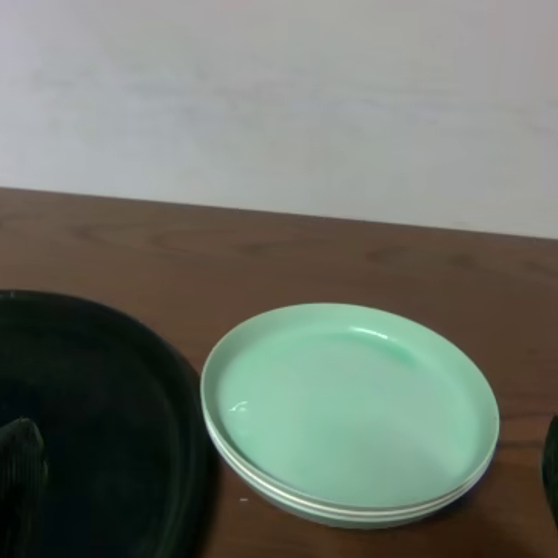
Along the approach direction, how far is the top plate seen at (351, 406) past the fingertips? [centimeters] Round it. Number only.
20
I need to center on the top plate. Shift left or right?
right
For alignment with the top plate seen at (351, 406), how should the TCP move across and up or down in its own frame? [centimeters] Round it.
4 to the right; 15 down
